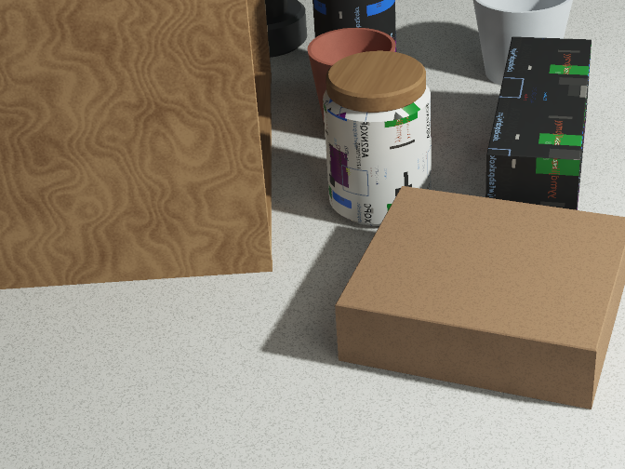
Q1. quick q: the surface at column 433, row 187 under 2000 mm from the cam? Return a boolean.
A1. True

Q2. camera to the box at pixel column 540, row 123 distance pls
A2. 919 mm from the camera.

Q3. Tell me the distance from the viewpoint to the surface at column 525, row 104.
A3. Somewhere near 944 mm.

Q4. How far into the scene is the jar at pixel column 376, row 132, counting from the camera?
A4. 905 mm or so.

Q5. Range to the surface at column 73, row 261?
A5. Its depth is about 907 mm.

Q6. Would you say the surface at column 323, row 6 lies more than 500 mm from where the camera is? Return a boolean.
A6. True

